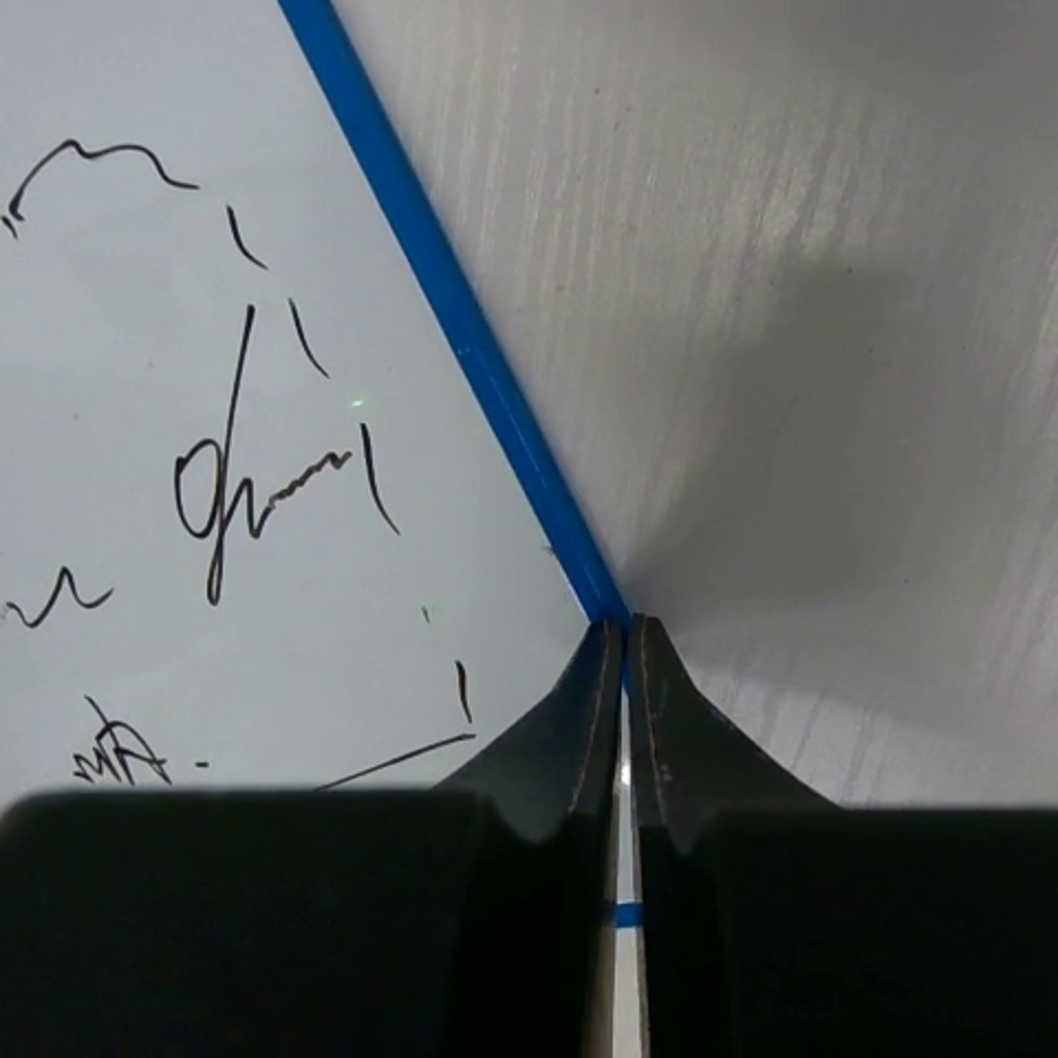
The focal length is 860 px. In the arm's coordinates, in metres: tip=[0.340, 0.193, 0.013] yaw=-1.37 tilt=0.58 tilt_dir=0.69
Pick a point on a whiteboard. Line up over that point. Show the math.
Whiteboard: pixel (236, 541)
Spot straight below the gripper: (630, 633)
Gap right in the picture ≈ -0.082 m
Gap up in the picture ≈ 0.009 m
Picture right, in the arm's axes = (cos(yaw), sin(yaw)) = (cos(-1.37), sin(-1.37)) = (0.199, -0.980)
Picture up, in the arm's axes = (-sin(yaw), cos(yaw)) = (0.980, 0.199)
Move = gap right * picture right + gap up * picture up = -0.082 * (0.199, -0.980) + 0.009 * (0.980, 0.199) = (-0.007, 0.082) m
Target = tip + move = (0.340, 0.193) + (-0.007, 0.082) = (0.333, 0.275) m
Distance to move = sqrt((-0.007)^2 + 0.082^2) = 0.082 m
Already lined up (within 0.02 m)? 0.082 >= 0.02, so no
